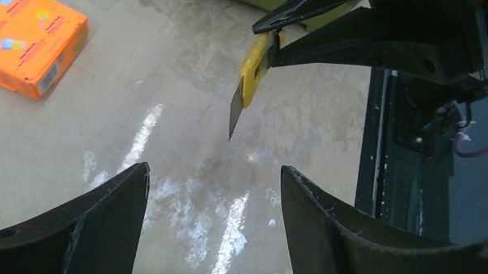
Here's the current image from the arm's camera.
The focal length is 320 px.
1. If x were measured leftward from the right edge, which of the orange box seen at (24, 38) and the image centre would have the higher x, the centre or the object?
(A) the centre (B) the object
B
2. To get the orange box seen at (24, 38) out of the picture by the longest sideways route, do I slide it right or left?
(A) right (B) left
A
